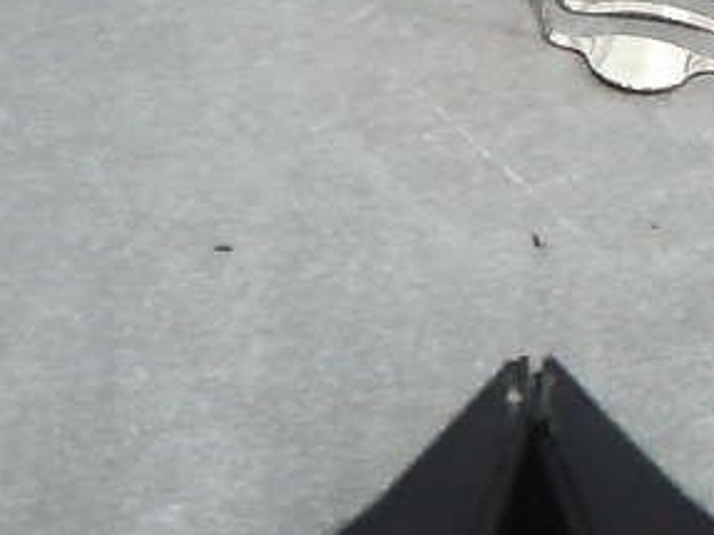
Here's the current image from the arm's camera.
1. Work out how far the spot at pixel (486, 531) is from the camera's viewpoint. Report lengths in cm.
9.2
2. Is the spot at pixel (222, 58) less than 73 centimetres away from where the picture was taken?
Yes
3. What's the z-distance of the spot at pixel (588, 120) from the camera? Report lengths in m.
0.285
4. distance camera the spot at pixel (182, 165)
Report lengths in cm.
28.8
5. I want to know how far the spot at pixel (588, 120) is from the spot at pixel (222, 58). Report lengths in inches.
4.1
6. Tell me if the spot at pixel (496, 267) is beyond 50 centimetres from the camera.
No
